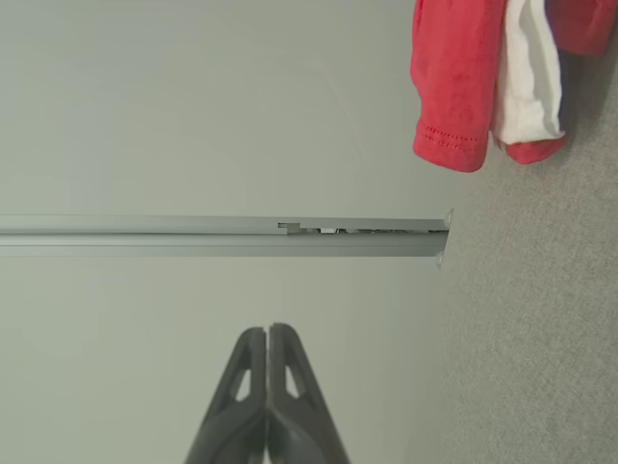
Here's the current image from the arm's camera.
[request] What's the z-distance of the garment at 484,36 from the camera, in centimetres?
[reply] 22 centimetres.
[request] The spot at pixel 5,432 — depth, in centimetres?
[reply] 83 centimetres.
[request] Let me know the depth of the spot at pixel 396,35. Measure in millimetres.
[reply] 647 millimetres.
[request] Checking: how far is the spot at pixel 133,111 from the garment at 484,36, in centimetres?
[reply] 55 centimetres.
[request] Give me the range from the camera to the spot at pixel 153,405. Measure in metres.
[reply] 0.83 metres.
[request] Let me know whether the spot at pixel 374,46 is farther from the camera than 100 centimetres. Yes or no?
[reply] No.
